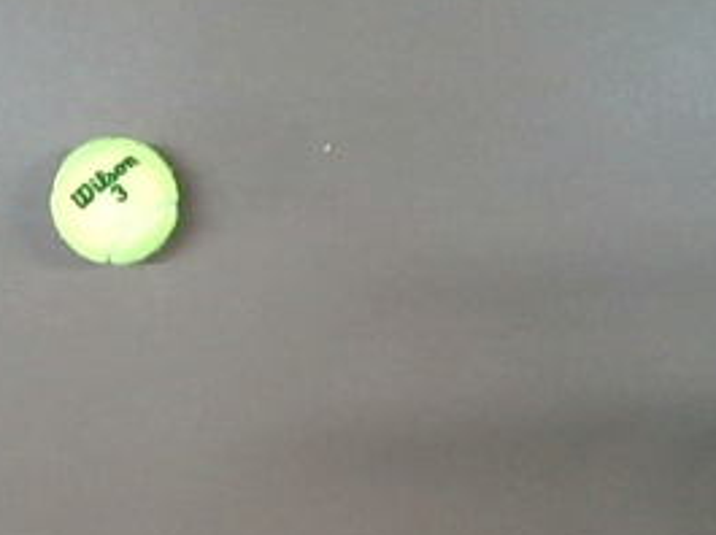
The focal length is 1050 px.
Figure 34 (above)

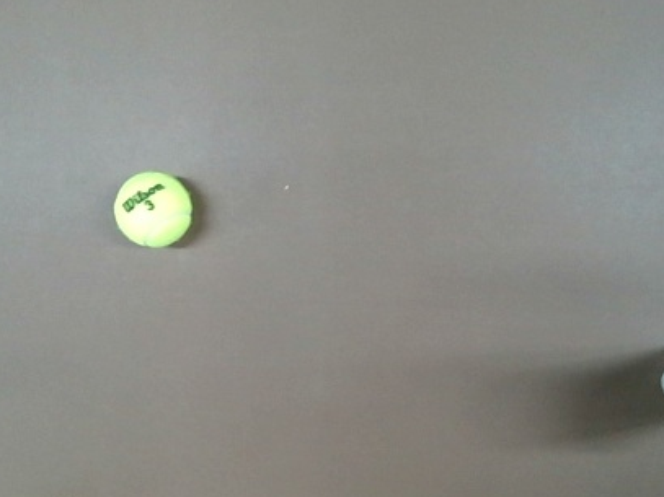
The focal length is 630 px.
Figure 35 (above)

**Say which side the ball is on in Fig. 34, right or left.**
Left.

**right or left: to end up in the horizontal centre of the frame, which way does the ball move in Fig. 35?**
Right.

